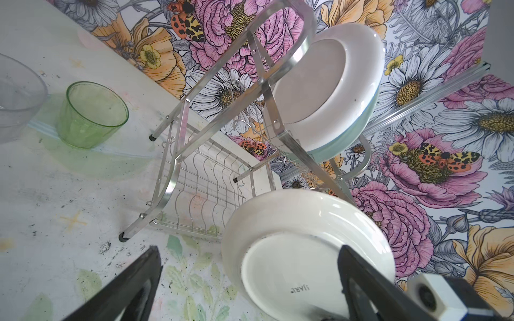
Prompt: Sideways bump of the green tumbler with the gripper: trailing edge is left or right, camera view?
Response: Right

Prompt: To get the green tumbler centred in the shot as soon as possible, should the camera turn left or right?
Response: Left

